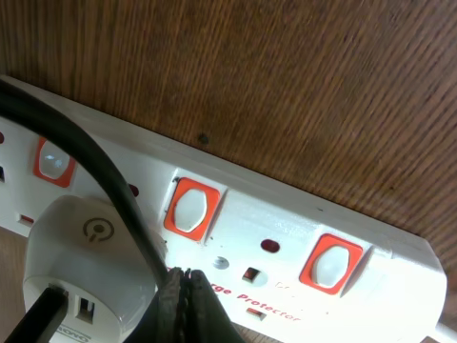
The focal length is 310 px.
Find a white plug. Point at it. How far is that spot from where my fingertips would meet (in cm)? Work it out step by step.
Where the fingertips would meet: at (187, 284), depth ≈ 9.5 cm
White plug: at (84, 257), depth ≈ 9.0 cm
Ahead = object depth − fingertip depth = 9.0 − 9.5 = -0.5 cm
Right of the fingertips ≈ -3.0 cm
Down from the fingertips ≈ -0.9 cm
Distance = √(ahead² + right² + down²) = √((-0.5)² + (-3.0)² + (-0.9)²) = 3.2 cm
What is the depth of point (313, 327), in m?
0.127
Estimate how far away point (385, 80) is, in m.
0.097
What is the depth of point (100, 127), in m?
0.116
